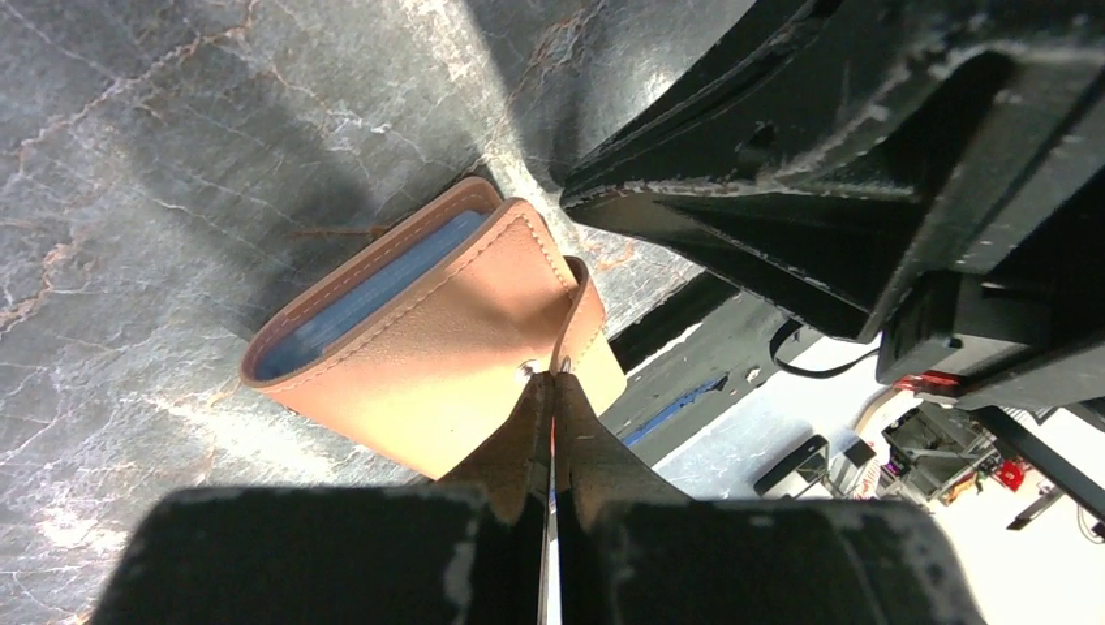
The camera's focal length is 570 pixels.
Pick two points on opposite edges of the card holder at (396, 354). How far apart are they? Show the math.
Actual span ≈ 7.8 cm
Opposite edges: (340, 433), (580, 260)
Span in the image = √((580 − 340)² + (433 − 260)²) = 296 px
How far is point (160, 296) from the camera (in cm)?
11.7
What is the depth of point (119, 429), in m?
0.133
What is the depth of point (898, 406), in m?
0.613
